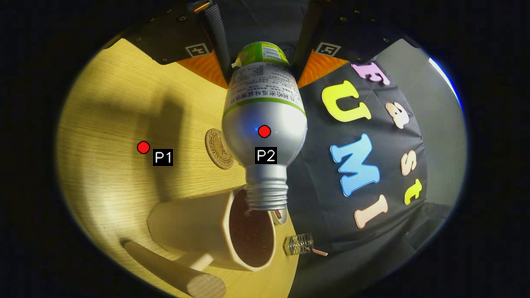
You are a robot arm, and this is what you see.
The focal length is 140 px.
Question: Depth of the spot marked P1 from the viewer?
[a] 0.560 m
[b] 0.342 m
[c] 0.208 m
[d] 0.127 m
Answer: [d] 0.127 m

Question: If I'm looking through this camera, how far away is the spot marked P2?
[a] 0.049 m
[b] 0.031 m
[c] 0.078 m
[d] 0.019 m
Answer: [c] 0.078 m

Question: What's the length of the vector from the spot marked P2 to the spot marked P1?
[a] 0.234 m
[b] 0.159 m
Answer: [b] 0.159 m

